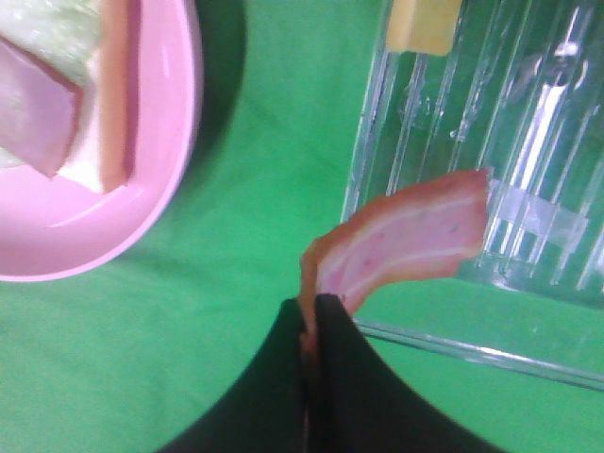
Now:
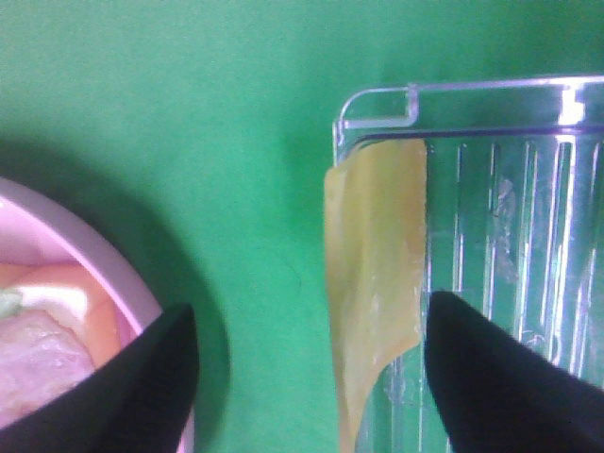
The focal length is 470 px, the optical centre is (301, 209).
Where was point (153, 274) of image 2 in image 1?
out of view
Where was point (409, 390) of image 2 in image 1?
[422, 111]
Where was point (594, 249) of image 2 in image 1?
out of view
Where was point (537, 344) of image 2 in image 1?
[563, 74]
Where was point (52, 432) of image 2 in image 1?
on the gripper
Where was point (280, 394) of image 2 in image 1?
[289, 108]
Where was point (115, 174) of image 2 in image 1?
out of view
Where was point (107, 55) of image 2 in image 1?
out of view
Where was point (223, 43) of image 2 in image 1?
out of view
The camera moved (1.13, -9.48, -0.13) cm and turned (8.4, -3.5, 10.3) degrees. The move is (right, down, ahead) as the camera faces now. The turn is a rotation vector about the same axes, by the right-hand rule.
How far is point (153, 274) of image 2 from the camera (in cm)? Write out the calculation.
In image 1: out of view, so can't triangulate
Depth ≈ 20.5 cm
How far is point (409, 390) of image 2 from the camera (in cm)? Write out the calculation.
In image 1: (422, 111)
Lens distortion: small
Without the rotation = (422, 111) rotated by (-8.4, 3.5, -10.3) degrees = (437, 158)
Parallax in y = 158 - 390 = -232 px
Pixels from centre = 158 - 209 = -51 px
Depth = (focal length · move down - pixels from centre · move ahead) / parallax = (470 · (-9.48) - (-51) · (-0.13)) / (-232) = (-4455.6 - 6.63) / (-232) = -4462.23 / (-232) = 19.2 cm
